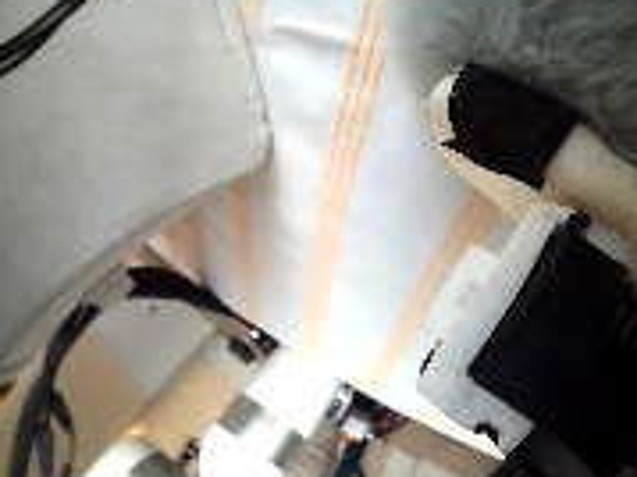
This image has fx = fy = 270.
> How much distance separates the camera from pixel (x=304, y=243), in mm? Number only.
163
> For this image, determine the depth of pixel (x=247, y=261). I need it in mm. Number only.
215
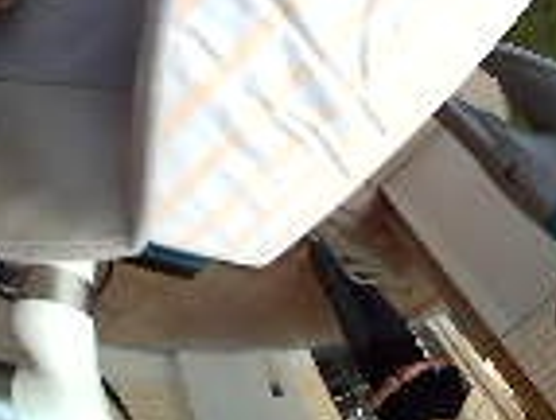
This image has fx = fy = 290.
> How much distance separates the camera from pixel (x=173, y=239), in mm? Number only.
404
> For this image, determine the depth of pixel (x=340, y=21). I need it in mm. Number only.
231
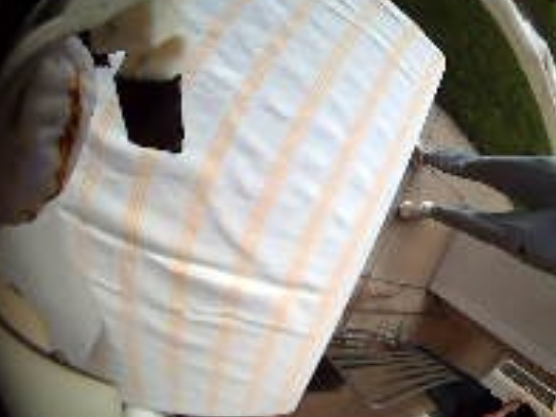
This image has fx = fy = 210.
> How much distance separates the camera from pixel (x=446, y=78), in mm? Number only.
915
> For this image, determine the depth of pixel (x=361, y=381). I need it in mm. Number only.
396
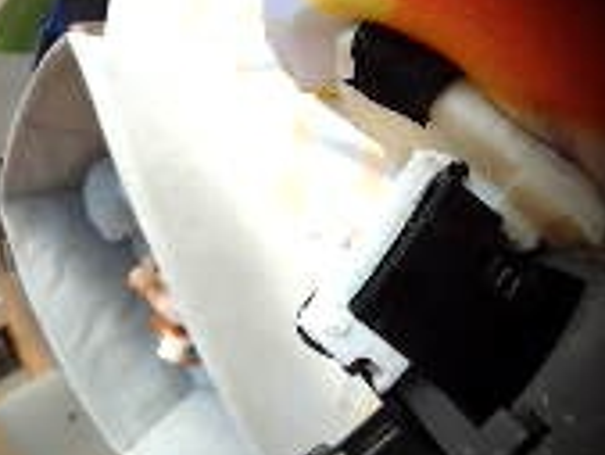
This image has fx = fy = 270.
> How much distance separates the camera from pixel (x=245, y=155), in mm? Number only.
219
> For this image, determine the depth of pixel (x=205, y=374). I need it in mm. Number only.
315
